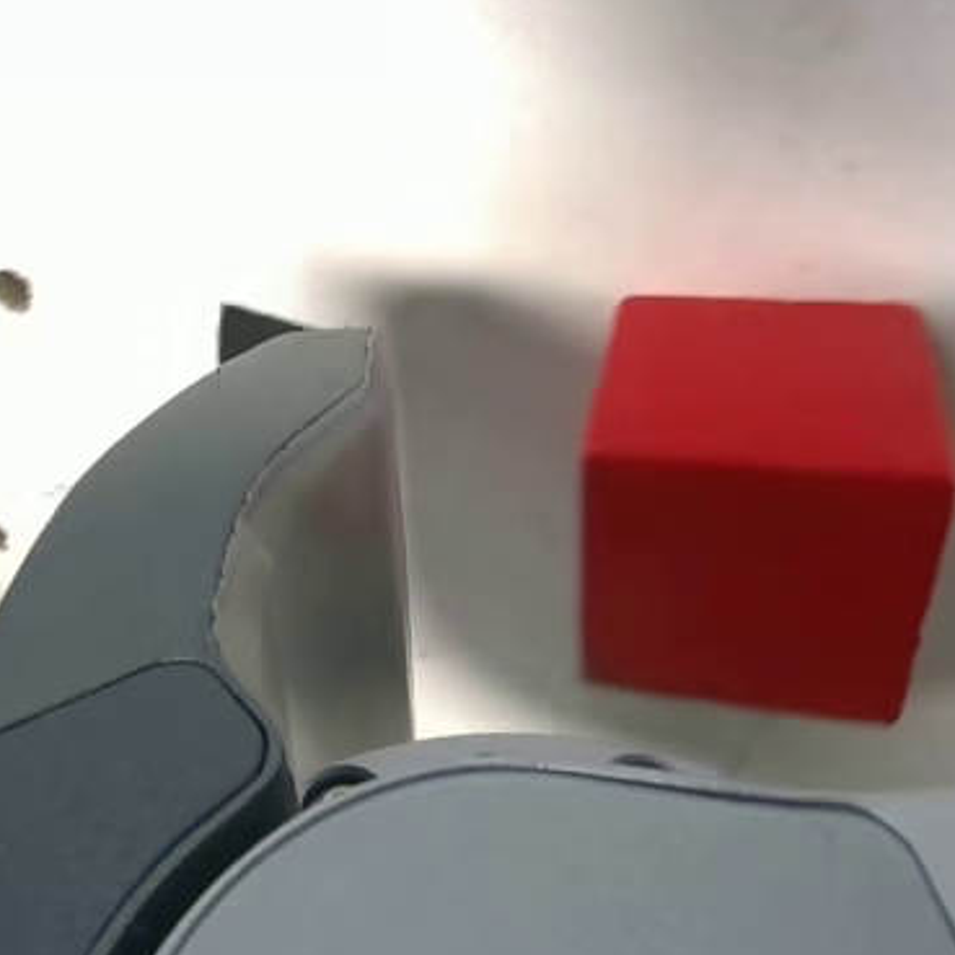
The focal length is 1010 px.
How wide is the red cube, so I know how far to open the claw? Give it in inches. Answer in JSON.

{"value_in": 1.5}

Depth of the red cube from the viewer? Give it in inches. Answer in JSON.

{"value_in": 4.2}

